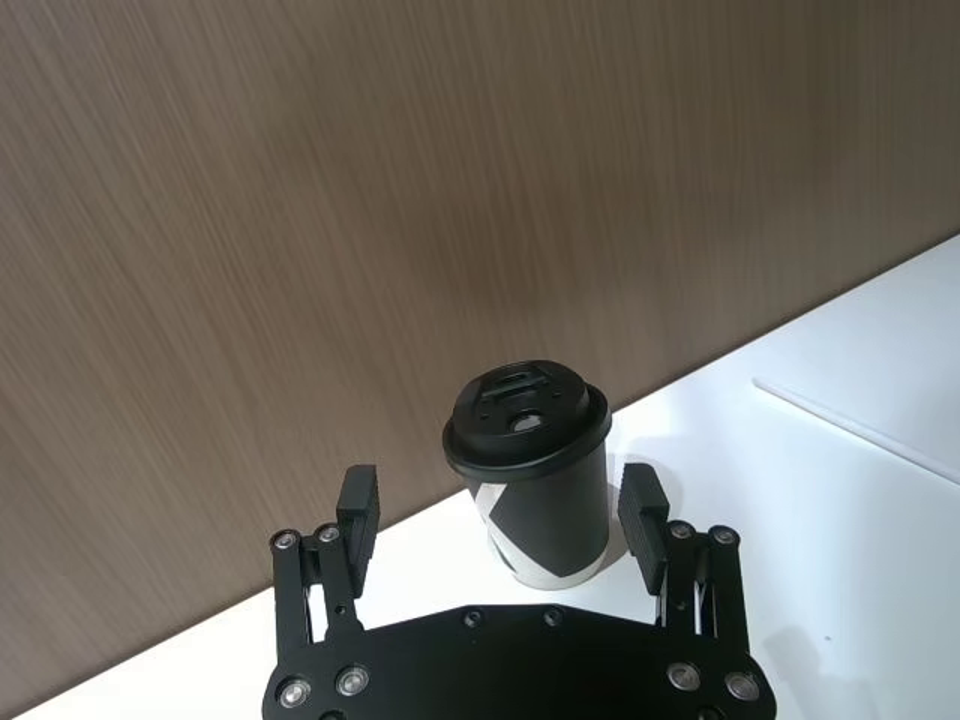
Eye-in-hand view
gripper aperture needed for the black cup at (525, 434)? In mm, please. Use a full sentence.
The span of the black cup at (525, 434) from edge to edge is 77 millimetres.

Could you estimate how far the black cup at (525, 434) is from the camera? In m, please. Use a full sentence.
The black cup at (525, 434) is at a depth of 0.280 metres.

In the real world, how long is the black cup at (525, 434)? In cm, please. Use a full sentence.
The longest measurement of the black cup at (525, 434) is around 12.3 centimetres.

